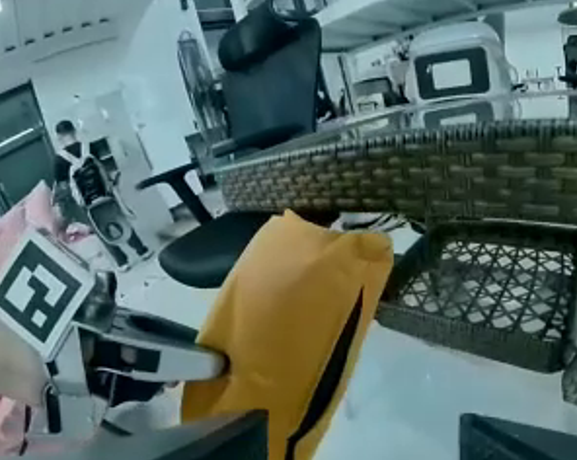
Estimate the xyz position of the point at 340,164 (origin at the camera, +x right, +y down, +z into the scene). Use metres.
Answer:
(0.045, -0.059, 0.263)

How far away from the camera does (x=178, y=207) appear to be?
3.860 metres

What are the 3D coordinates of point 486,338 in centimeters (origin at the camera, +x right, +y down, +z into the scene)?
(29.5, 16.1, 35.8)

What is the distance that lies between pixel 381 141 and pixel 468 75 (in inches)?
31.97

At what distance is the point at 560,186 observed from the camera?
12.7 centimetres

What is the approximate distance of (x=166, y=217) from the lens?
377.8 centimetres

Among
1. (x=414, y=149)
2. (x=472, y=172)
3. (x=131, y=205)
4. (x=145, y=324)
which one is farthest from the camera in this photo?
(x=131, y=205)

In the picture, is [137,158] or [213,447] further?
[137,158]

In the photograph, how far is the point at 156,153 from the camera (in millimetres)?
3663

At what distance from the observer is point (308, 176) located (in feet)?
0.991

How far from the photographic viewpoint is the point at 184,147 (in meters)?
3.871

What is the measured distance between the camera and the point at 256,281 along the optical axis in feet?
0.800

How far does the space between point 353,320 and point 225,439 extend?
162 millimetres

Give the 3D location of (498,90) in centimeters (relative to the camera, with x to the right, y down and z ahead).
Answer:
(60.0, -45.0, 71.9)

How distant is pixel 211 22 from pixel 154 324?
5.699m

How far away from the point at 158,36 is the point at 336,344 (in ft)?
16.437

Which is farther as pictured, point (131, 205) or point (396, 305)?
point (131, 205)

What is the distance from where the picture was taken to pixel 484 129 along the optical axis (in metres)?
0.156

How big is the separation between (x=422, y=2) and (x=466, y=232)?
82.9 centimetres

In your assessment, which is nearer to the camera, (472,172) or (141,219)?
(472,172)

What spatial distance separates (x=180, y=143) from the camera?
3.839 metres

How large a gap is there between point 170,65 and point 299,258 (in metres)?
4.741

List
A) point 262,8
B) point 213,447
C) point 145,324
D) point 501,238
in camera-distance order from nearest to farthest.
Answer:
point 213,447
point 145,324
point 501,238
point 262,8
